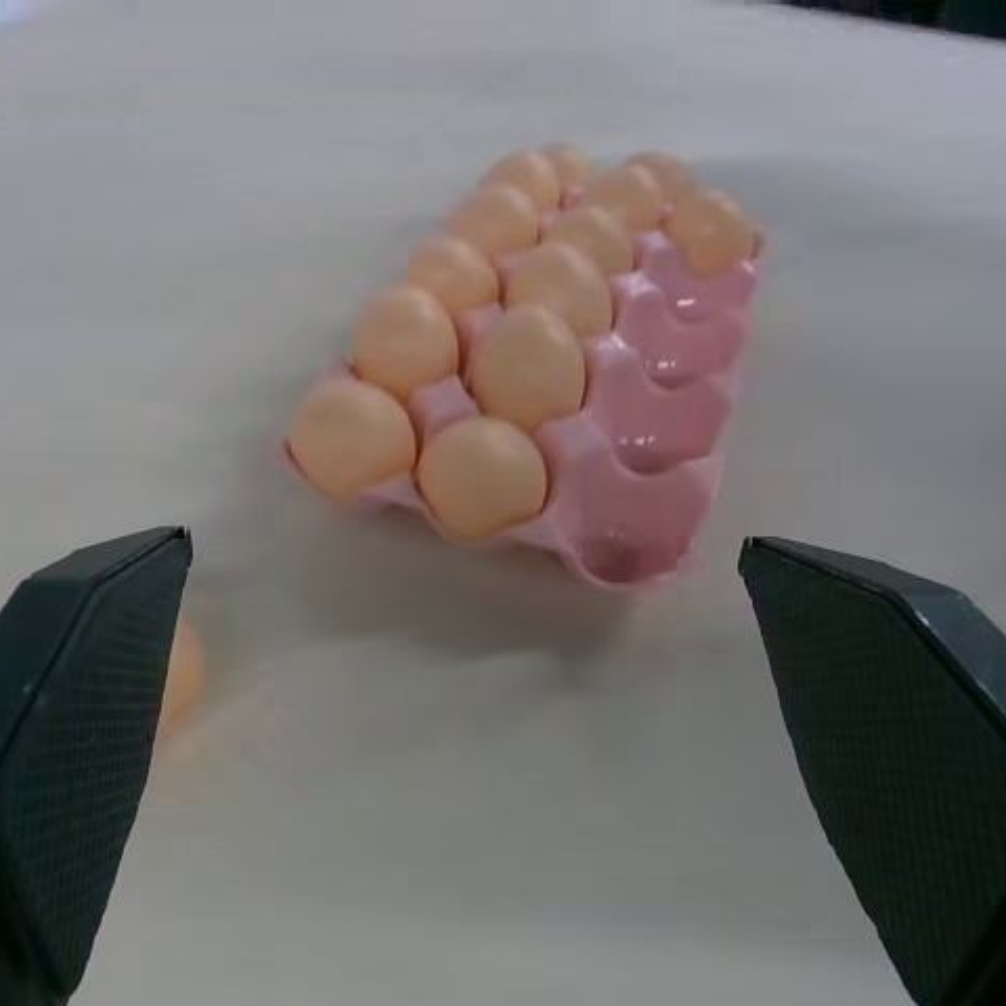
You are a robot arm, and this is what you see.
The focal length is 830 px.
Tell me how far into the scene the front-row egg seen at 405,346 sits, measured from the camera. [cm] Return JSON.
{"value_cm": 27.5}
Determine whether the front-row egg seen at 405,346 is wider than 2 cm. Return JSON.
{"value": true}
